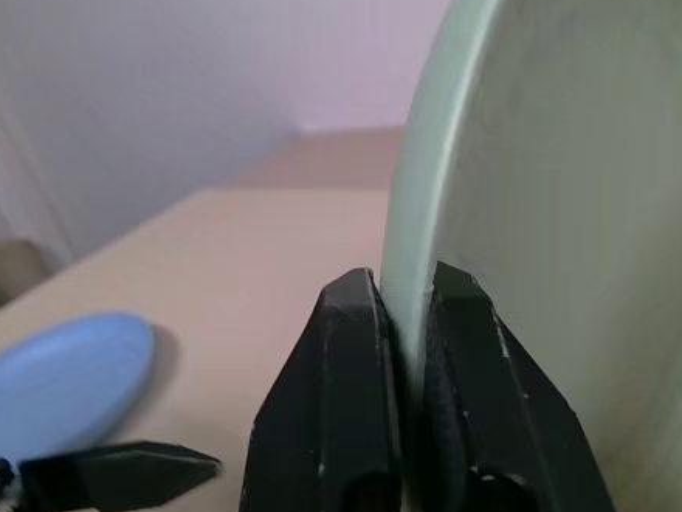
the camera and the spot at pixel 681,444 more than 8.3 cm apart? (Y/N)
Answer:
Y
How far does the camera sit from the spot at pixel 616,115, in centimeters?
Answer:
Roughly 15 cm.
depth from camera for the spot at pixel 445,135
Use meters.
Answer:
Approximately 0.07 m.
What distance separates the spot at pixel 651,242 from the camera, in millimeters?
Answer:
Somewhere near 173 mm.
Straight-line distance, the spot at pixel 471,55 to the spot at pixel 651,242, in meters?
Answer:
Around 0.13 m.
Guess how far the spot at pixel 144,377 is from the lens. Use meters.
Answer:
I'd say 0.42 m.
